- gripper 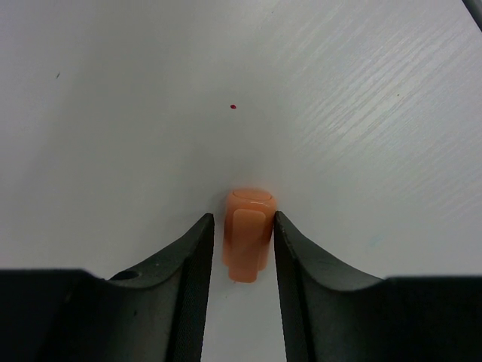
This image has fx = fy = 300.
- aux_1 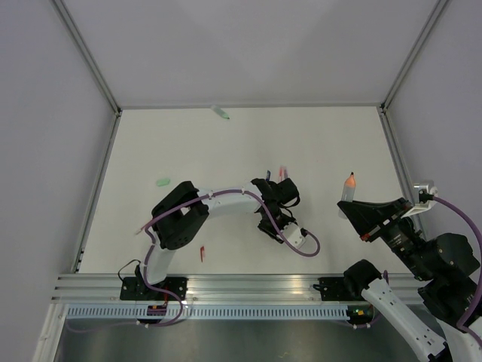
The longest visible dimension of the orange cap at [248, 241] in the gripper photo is 46 mm.
